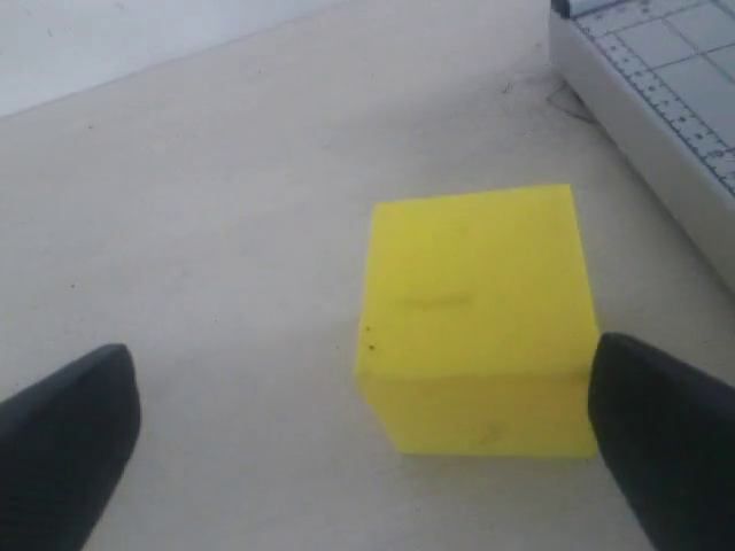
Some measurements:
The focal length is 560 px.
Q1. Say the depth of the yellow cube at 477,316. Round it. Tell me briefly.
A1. The estimated depth of the yellow cube at 477,316 from the camera is 15 cm.

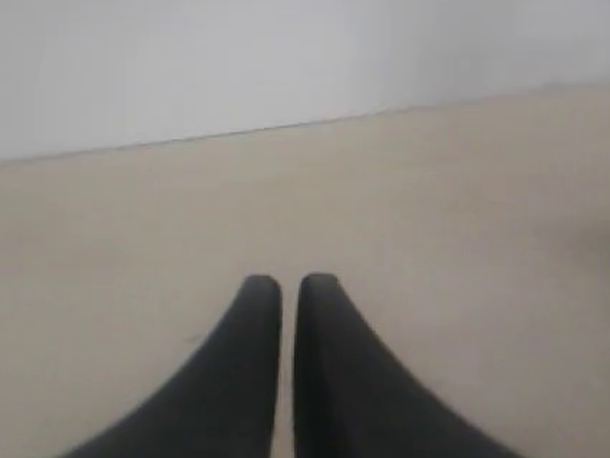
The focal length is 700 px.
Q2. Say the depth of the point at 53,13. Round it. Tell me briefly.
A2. The estimated depth of the point at 53,13 from the camera is 41 cm.

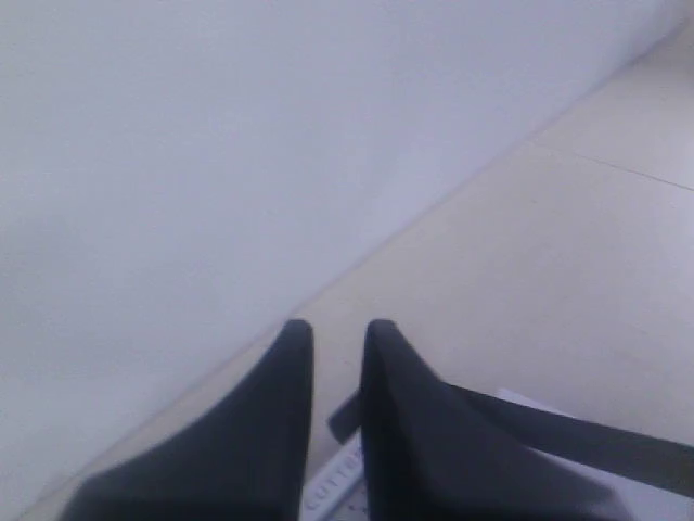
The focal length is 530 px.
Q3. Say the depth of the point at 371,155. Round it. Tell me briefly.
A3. The estimated depth of the point at 371,155 from the camera is 46 cm.

